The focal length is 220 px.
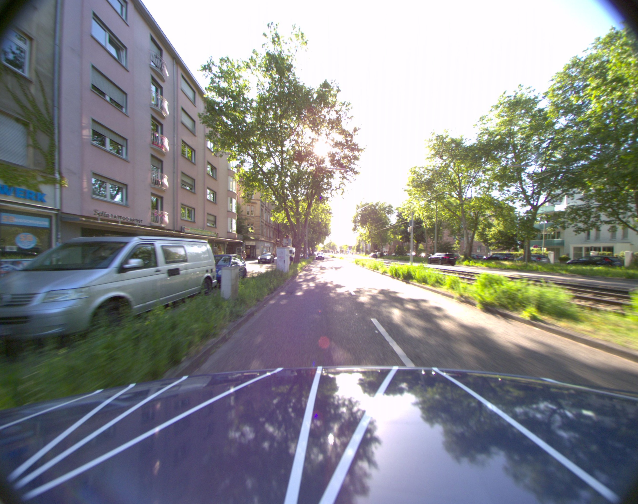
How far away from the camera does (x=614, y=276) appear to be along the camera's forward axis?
14.7 meters

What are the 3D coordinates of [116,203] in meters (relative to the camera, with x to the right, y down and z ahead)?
(-12.18, -3.02, 13.38)

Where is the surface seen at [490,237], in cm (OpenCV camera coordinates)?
(3739, -368, 4920)

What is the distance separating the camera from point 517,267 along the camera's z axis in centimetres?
2157

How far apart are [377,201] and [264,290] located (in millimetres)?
62805

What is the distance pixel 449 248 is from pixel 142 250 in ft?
155

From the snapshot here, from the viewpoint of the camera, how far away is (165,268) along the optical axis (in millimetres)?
5672

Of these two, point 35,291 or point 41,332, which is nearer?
point 41,332

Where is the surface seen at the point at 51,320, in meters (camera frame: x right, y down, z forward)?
(-4.01, 0.99, 3.34)

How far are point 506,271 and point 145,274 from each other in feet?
83.3

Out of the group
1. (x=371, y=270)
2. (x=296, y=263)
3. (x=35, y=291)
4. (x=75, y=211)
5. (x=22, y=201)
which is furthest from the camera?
(x=296, y=263)

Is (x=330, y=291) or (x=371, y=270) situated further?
(x=371, y=270)

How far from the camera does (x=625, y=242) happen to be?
29.4 meters

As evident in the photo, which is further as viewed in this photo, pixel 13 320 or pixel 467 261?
pixel 467 261

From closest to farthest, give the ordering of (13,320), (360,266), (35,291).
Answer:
(13,320) → (35,291) → (360,266)

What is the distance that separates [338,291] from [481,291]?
4903 mm

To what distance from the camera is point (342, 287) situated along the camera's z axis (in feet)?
34.2

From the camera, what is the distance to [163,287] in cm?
545

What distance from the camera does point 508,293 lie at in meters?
5.64

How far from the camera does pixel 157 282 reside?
5.24 metres

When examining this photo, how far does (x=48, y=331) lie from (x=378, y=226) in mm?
70495

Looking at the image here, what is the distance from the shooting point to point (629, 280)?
45.1 feet

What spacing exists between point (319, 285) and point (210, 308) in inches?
270
